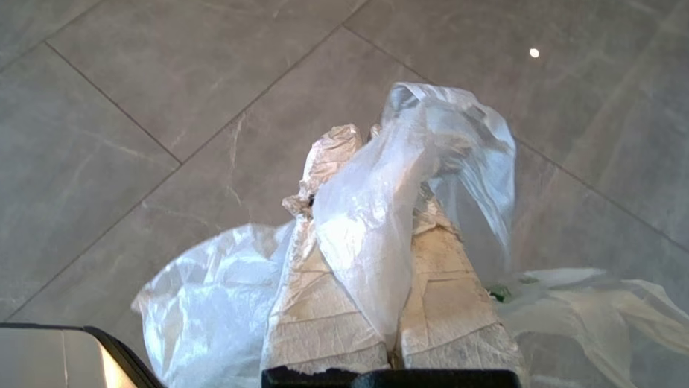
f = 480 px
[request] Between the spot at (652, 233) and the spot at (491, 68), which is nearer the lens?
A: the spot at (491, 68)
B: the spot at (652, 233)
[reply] B
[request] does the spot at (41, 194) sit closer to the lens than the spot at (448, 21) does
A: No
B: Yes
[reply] B
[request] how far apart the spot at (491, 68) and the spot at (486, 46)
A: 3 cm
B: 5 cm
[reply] B
